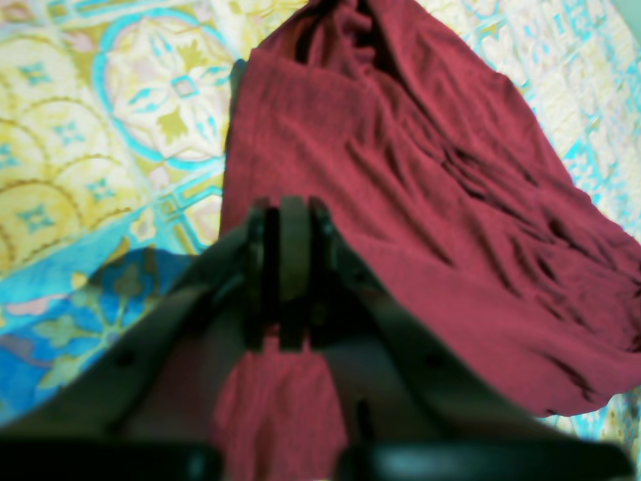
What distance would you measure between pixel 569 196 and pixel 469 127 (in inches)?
7.02

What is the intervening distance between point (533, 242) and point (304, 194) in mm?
260

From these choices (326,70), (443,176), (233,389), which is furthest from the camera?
(443,176)

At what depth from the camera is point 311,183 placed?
22.9cm

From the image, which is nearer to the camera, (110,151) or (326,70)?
(110,151)

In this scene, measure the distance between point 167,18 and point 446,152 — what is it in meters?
0.226

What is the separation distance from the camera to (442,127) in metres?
0.307

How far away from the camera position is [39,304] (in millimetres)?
139

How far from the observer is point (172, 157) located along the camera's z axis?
181 millimetres

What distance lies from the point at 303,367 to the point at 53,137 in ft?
0.567

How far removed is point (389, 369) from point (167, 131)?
0.166 meters

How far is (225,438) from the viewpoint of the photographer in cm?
17.5

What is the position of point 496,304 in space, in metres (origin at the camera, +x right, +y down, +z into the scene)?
(0.151, 0.056, 0.329)

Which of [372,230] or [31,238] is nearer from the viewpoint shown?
[31,238]

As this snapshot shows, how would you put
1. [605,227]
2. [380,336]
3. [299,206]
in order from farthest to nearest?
[605,227], [299,206], [380,336]

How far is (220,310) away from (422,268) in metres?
0.218

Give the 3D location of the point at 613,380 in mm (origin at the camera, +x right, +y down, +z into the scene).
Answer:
(309, 149, 409)

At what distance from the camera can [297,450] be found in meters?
0.199

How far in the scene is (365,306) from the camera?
0.077 m

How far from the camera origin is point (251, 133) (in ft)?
0.684

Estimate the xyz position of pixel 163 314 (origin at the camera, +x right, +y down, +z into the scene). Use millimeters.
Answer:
(-32, 15, 71)

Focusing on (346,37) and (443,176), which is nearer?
(346,37)

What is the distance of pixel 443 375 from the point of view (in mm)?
62
